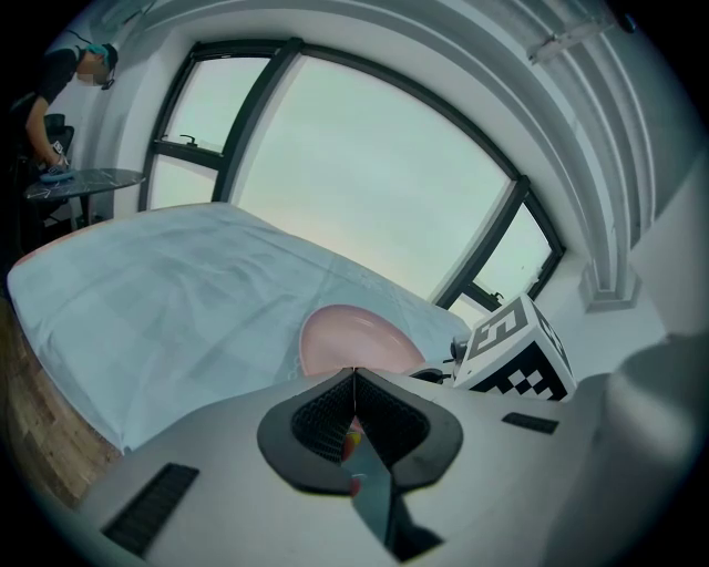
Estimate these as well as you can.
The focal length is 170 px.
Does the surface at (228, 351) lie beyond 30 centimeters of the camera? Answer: nope
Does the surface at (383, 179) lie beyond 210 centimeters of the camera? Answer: nope
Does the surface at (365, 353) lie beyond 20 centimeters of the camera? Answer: yep
